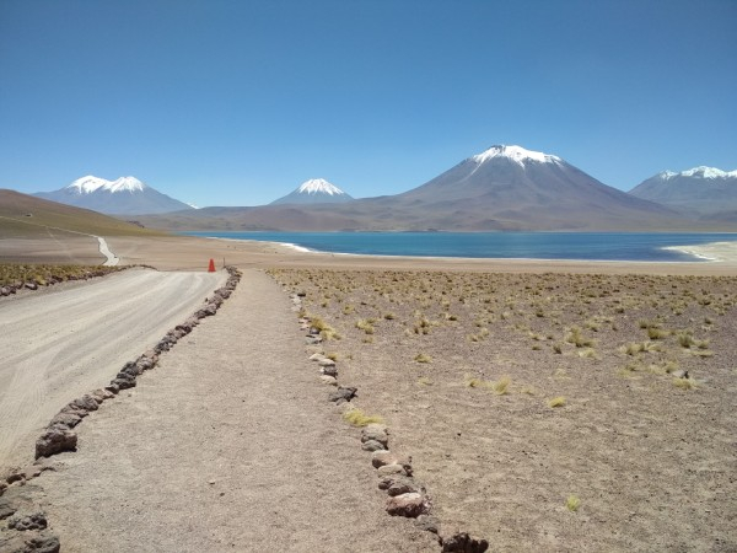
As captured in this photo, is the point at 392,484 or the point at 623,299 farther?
the point at 623,299

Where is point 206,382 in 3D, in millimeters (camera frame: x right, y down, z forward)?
(-2840, 1868, 10047)

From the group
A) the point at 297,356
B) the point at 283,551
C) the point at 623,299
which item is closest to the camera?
the point at 283,551

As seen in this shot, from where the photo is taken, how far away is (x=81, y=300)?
20656mm

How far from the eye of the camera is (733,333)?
1684 centimetres

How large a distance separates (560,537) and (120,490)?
4.26 meters

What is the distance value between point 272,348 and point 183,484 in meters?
7.38

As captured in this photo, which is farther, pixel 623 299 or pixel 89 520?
pixel 623 299

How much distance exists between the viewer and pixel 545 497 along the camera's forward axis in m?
6.02

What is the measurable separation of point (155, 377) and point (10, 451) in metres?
3.59

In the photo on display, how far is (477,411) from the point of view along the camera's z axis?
911 cm

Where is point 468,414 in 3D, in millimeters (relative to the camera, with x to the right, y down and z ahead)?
(1559, 2152, 8898)

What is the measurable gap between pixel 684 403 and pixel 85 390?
992cm

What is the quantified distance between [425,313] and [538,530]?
602 inches

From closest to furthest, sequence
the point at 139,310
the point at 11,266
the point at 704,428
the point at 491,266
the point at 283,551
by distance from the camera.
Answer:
1. the point at 283,551
2. the point at 704,428
3. the point at 139,310
4. the point at 11,266
5. the point at 491,266

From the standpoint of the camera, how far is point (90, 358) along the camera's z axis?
11.4 metres

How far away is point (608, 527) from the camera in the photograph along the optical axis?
5.44 meters

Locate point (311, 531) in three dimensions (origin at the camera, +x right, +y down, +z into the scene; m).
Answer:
(-0.51, 2.26, 5.07)

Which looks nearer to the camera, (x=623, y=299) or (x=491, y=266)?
(x=623, y=299)

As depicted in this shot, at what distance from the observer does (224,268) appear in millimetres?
44781

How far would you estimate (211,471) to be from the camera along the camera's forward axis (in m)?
6.23

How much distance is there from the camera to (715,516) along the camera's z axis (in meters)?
5.73

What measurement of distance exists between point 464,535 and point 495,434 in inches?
134
